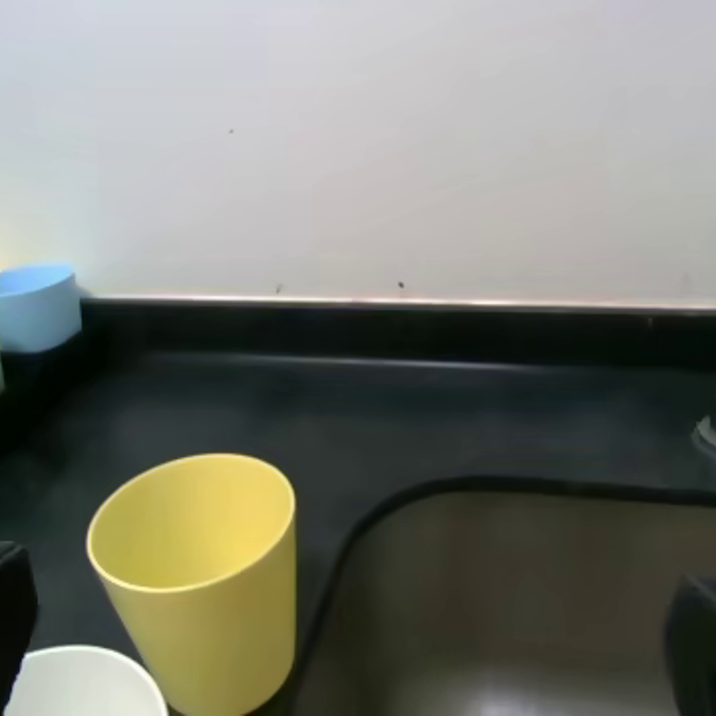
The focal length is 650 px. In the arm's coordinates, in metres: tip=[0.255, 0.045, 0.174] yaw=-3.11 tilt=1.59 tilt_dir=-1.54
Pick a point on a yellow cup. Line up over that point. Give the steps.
Yellow cup: at (189, 534)
Where the gripper would land: below the image
Error right in the image ≈ -0.082 m
Error up in the image ≈ 0.140 m
Image right, in the arm's axes = (cos(yaw), sin(yaw)) = (cos(-3.11), sin(-3.11)) = (-1.000, -0.032)
Image up, in the arm's axes = (-sin(yaw), cos(yaw)) = (0.032, -1.000)
Move = error right * image right + error up * image up = -0.082 * (-1.000, -0.032) + 0.140 * (0.032, -1.000) = (0.086, -0.137) m
Target = tip + move = (0.255, 0.045) + (0.086, -0.137) = (0.341, -0.092) m
Length of the move = sqrt(0.086^2 + (-0.137)^2) = 0.162 m
Already lined up (within 0.02 m)? 0.162 >= 0.02, so no
